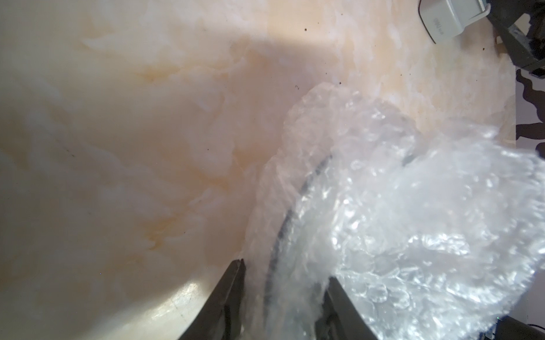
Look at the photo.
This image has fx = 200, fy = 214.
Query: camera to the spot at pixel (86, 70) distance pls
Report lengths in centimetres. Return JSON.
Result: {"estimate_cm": 8.1}
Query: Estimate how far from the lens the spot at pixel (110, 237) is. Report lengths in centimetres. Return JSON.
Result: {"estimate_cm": 8.9}
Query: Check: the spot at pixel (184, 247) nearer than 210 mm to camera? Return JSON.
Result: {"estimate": true}
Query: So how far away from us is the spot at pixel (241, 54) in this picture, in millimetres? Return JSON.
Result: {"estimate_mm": 111}
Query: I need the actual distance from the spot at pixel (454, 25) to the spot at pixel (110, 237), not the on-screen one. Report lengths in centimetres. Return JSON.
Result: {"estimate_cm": 33.0}
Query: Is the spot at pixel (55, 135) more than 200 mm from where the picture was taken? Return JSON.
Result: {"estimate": false}
